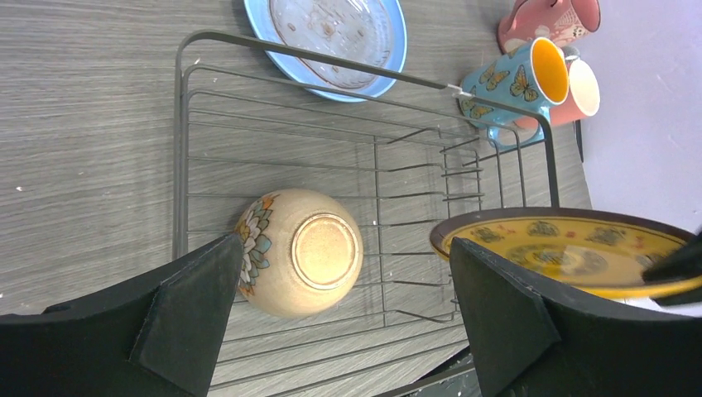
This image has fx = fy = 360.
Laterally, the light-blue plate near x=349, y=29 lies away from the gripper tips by 0.3 cm right.
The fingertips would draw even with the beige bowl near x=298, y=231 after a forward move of 7.0 cm.
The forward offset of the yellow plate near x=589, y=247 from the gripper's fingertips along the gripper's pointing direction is 3.6 cm.
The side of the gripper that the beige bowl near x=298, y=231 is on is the left.
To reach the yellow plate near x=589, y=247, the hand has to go right.
